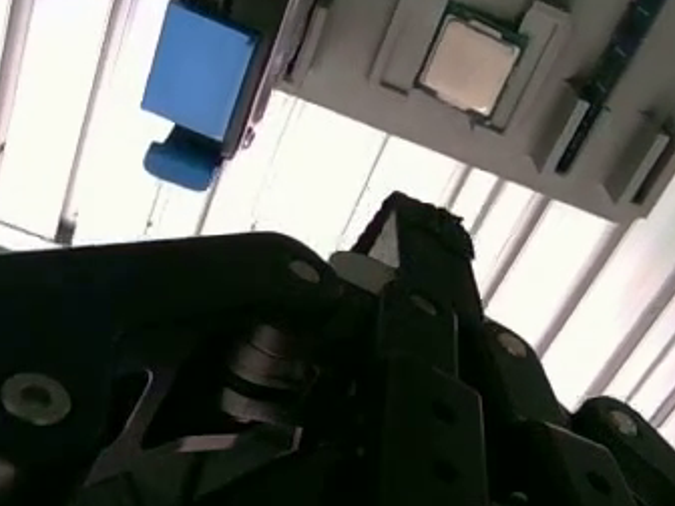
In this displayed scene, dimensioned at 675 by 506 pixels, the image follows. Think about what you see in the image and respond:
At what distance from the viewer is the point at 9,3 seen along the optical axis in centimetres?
34.3

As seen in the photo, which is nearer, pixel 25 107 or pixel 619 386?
pixel 25 107

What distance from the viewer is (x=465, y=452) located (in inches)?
3.42

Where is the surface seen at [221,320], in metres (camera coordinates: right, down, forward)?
(-0.014, 0.008, 0.100)

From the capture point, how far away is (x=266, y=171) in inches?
14.55

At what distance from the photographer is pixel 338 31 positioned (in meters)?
0.33

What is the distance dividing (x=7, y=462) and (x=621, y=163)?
0.32m

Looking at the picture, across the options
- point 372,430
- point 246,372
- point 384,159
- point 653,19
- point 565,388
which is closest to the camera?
point 372,430

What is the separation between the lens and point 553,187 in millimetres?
353

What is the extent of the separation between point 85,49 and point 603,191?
234 mm

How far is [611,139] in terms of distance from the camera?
33.9 cm

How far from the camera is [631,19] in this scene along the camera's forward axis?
1.016 feet

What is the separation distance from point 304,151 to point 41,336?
28.9 centimetres

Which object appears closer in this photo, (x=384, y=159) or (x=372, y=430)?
(x=372, y=430)

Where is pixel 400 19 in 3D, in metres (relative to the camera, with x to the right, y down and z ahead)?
(0.025, -0.092, 0.317)

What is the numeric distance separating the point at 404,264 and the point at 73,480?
0.258 ft

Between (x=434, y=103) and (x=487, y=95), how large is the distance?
0.92 inches

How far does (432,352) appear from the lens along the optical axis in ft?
0.36

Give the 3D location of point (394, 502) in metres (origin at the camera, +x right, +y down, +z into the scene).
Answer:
(0.005, 0.024, 0.075)

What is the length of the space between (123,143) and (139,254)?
283mm

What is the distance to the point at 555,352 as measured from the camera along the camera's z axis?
1.324 feet

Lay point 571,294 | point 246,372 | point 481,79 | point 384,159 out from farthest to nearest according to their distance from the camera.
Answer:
point 571,294 → point 384,159 → point 481,79 → point 246,372
